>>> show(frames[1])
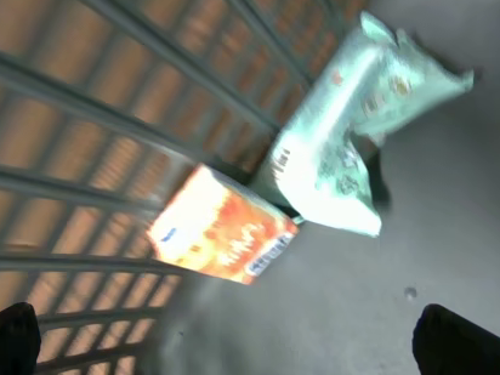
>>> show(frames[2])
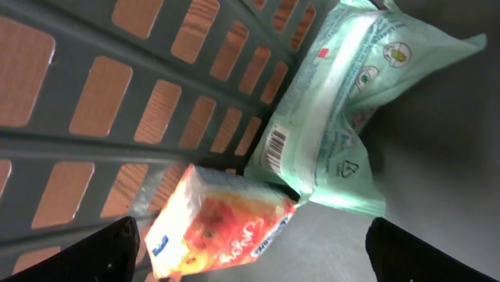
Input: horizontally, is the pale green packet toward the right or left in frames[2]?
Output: right
